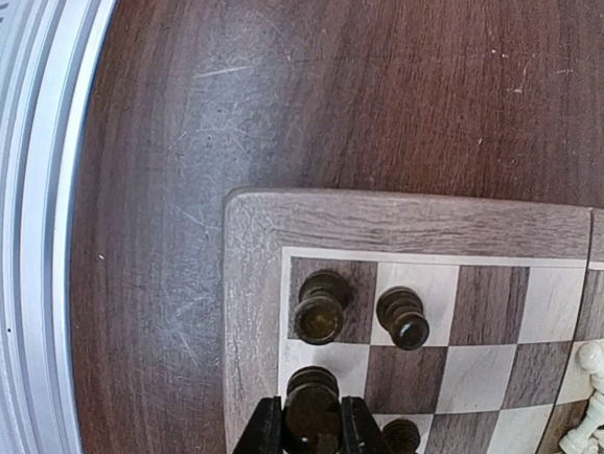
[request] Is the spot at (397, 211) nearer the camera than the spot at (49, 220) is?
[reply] Yes
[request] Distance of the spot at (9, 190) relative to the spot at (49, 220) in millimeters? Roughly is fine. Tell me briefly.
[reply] Roughly 39 millimeters in a straight line.
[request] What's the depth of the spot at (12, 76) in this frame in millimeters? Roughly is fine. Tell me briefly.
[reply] Roughly 152 millimeters.
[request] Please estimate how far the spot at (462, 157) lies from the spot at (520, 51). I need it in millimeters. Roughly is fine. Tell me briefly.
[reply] Around 62 millimeters.
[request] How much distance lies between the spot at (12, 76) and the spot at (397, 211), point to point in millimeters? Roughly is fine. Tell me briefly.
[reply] 228 millimeters or so.
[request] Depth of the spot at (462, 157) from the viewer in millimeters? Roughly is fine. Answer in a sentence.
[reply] I'd estimate 136 millimeters.
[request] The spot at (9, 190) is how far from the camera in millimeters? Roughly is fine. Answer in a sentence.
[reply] It's about 158 millimeters away.
